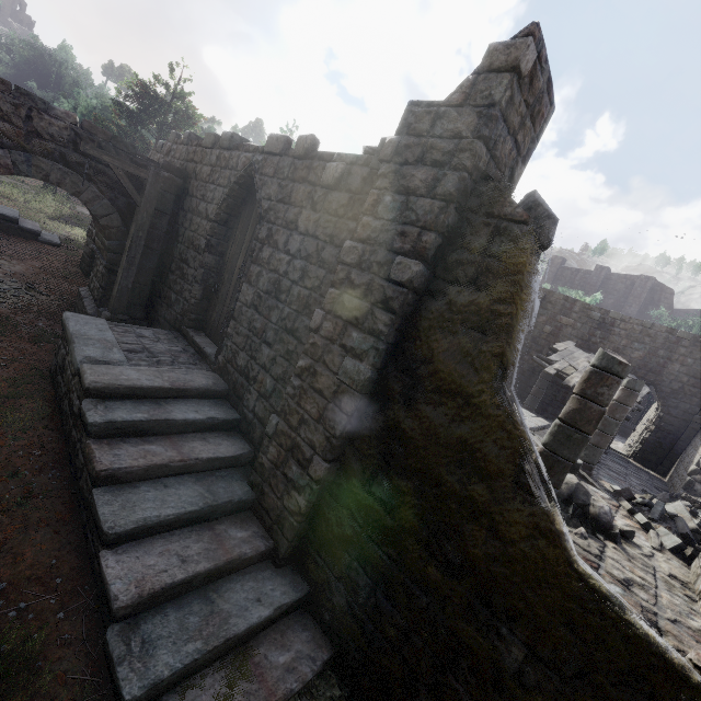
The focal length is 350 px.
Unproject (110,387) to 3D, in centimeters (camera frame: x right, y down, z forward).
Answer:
(-373, 57, 544)

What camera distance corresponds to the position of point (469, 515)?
369cm

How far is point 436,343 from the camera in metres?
4.18

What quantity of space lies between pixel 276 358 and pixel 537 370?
64.6 ft

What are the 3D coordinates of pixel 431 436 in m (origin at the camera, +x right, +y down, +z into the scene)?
(0.94, 1.00, 4.08)

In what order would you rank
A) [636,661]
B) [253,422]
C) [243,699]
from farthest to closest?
[253,422] → [243,699] → [636,661]

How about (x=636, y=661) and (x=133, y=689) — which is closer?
(x=636, y=661)

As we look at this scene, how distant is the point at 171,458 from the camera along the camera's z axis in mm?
5102

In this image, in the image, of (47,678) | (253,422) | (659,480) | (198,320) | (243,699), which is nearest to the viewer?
(47,678)

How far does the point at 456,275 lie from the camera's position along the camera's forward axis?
4.18 metres

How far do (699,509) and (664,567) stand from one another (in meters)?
4.19

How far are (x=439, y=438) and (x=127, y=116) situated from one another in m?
21.7

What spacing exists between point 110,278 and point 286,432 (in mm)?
7416

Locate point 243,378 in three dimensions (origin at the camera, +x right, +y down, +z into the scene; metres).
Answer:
(-2.06, 0.54, 6.77)

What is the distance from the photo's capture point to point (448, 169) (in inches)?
161

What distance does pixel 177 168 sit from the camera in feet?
30.3

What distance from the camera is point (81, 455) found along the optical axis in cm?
521

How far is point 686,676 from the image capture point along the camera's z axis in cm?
260

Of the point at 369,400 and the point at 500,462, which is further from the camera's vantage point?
the point at 369,400

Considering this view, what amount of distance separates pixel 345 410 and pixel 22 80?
202 ft

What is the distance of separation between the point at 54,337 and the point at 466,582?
411 inches

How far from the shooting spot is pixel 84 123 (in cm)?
780

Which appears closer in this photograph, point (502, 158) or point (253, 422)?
point (502, 158)
